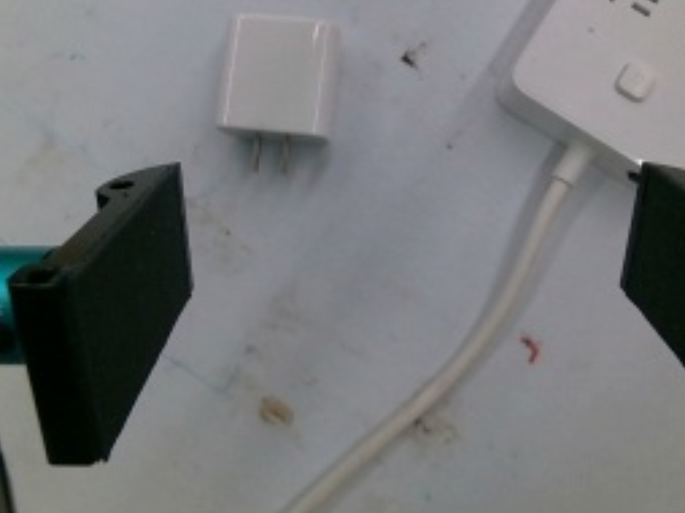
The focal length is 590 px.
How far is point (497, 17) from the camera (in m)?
0.259
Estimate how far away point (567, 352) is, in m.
0.244
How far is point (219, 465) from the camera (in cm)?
24.6
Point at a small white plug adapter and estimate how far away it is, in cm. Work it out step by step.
Pixel: (281, 63)
Endpoints: (222, 85), (334, 101)
Apparent size = √((334 - 222)² + (101 - 85)²) = 113 px
Physical size ≈ 4.6 cm
Distance from the camera = focal length · physical size / apparent size = 590 · 4.6 / 113 = 24.0 cm
